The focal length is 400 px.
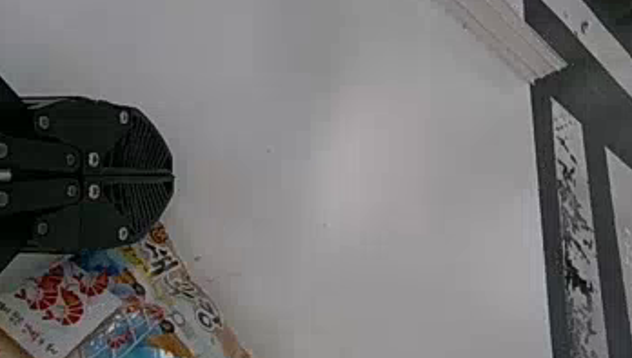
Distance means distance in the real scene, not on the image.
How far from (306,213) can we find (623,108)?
4.053 meters

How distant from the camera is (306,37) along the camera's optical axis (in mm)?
315

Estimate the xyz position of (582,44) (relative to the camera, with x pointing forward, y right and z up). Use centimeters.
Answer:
(314.8, 206.8, 105.1)

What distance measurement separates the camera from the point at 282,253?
0.841 feet

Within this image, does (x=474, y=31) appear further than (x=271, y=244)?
Yes

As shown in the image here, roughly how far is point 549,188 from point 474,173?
2125mm

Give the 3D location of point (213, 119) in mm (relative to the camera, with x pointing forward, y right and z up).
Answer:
(250, -66, 39)

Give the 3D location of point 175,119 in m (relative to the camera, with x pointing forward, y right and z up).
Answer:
(0.234, -0.086, 0.036)

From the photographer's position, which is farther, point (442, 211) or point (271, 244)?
point (442, 211)

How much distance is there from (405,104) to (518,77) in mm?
250

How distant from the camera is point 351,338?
0.272 metres

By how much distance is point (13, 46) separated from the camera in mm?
191

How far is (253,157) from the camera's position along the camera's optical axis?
0.855ft

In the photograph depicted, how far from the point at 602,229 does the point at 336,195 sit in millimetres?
2836

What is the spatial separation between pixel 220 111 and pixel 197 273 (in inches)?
4.07

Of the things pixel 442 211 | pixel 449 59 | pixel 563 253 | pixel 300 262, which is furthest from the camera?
pixel 563 253

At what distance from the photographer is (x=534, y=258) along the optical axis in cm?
43.7

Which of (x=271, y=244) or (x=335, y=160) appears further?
(x=335, y=160)

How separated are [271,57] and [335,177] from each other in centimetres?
10.1

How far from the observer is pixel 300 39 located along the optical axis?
0.311 m

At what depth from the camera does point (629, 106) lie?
346.9 cm

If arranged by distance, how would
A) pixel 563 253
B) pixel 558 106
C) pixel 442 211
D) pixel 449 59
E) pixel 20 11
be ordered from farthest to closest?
1. pixel 558 106
2. pixel 563 253
3. pixel 449 59
4. pixel 442 211
5. pixel 20 11

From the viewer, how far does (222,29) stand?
0.887 ft
